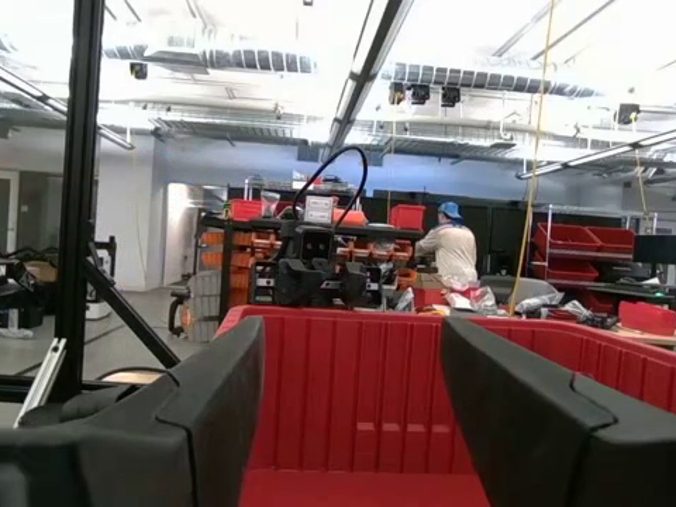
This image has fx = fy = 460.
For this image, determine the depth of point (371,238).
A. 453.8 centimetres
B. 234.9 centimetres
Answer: B. 234.9 centimetres
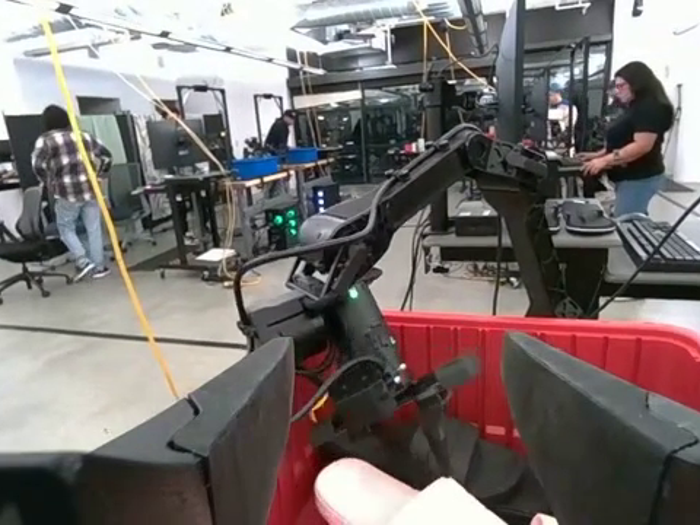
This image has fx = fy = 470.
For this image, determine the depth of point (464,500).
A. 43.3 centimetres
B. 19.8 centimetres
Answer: A. 43.3 centimetres
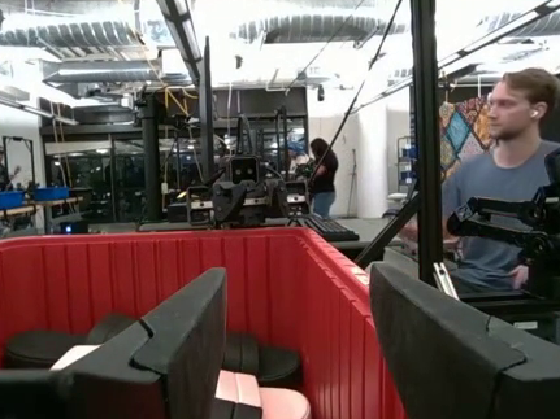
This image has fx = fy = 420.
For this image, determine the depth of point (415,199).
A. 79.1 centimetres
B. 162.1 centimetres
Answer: A. 79.1 centimetres
